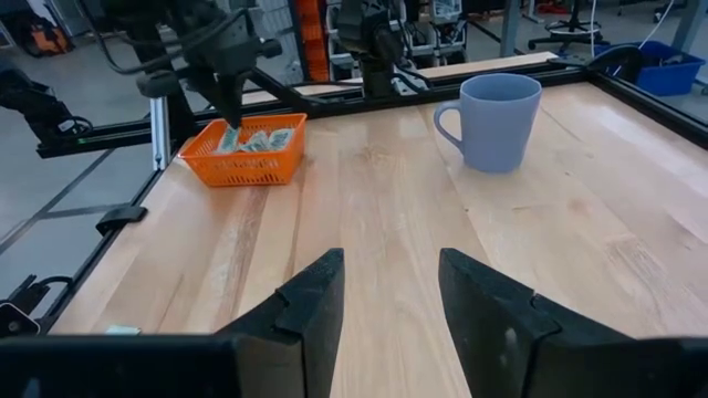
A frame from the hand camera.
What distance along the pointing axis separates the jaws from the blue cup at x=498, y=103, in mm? approx. 294 mm
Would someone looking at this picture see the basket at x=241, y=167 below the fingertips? no
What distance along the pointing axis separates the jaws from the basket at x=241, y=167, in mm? approx. 357 mm
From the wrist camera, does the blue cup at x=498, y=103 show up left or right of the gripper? right
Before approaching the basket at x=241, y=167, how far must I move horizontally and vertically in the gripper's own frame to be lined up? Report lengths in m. left by 0.16 m, down by 0.07 m
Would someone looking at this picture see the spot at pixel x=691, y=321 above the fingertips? no
